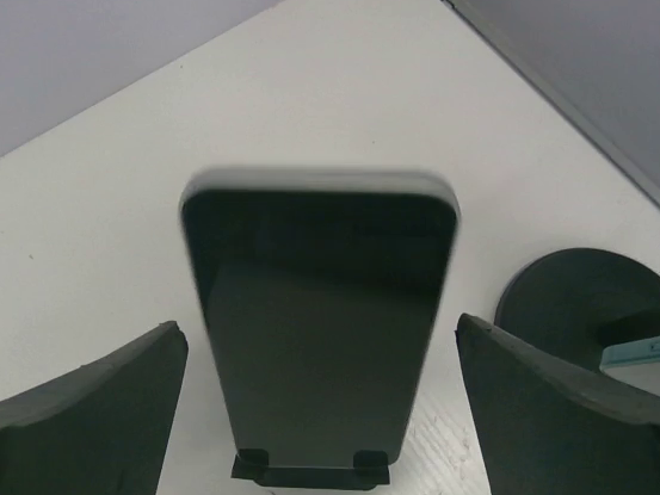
**Q: how far are the fingertips from the dark phone located at (320, 310), in centimetres? A rough figure will do.**
2

